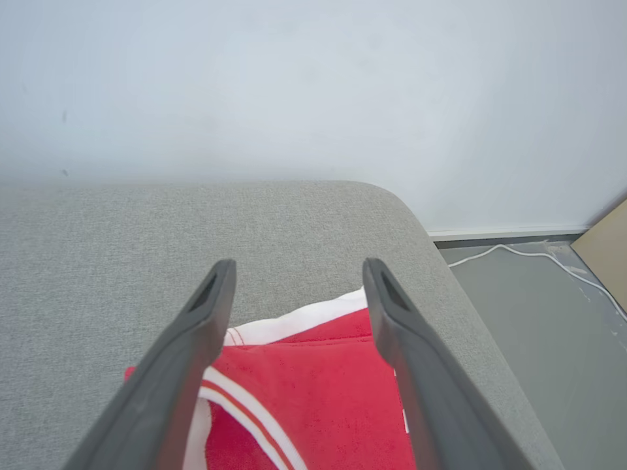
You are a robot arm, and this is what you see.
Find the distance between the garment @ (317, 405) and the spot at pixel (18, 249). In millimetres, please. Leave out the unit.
266
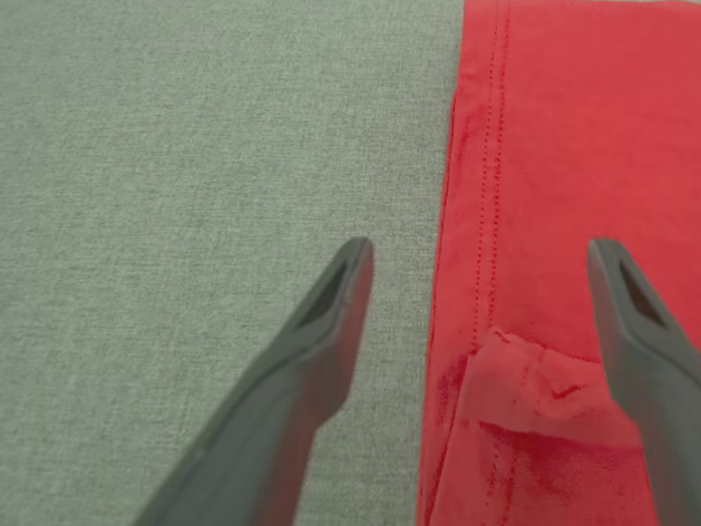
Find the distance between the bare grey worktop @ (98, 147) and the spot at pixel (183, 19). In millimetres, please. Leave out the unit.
78
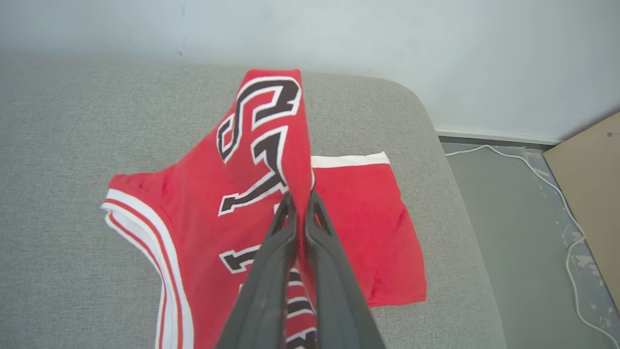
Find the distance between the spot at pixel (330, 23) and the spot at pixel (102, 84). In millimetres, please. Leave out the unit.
377
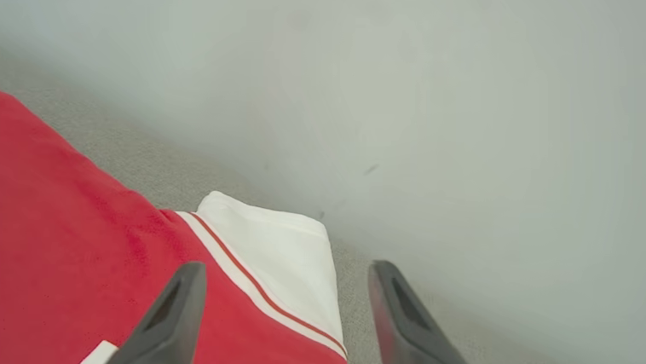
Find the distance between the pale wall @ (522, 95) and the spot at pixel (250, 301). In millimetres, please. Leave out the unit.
286
